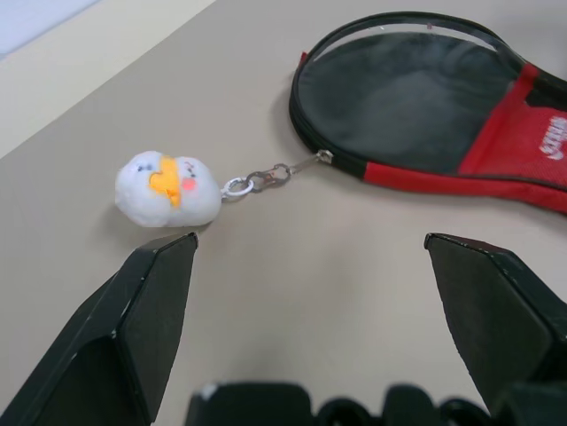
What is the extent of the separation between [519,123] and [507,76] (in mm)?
55

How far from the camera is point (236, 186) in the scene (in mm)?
227

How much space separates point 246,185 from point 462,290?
161mm

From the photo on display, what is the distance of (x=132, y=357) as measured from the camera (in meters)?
0.061

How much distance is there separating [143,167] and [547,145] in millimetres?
234

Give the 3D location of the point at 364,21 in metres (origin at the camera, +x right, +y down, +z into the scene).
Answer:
(0.070, -0.167, 0.298)

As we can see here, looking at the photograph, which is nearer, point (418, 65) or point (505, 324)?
point (505, 324)

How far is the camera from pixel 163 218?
18.6 cm

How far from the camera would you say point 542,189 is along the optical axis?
0.192m

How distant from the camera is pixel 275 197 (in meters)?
0.223

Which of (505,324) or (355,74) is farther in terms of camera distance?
(355,74)

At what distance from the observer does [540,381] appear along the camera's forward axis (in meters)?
0.060

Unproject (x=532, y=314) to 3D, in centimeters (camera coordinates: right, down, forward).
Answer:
(4.5, 1.8, 6.2)

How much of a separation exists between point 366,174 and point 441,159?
0.052 metres

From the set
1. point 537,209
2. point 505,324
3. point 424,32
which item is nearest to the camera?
point 505,324

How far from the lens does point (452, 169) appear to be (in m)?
0.215

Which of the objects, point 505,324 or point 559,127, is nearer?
point 505,324

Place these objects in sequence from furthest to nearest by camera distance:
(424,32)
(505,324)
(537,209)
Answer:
1. (424,32)
2. (537,209)
3. (505,324)

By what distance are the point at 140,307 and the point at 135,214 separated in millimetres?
132

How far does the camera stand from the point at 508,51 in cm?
26.1

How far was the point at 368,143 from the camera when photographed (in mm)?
232

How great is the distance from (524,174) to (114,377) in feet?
0.735

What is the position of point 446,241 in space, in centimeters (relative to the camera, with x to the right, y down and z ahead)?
(4.5, 0.7, 9.5)
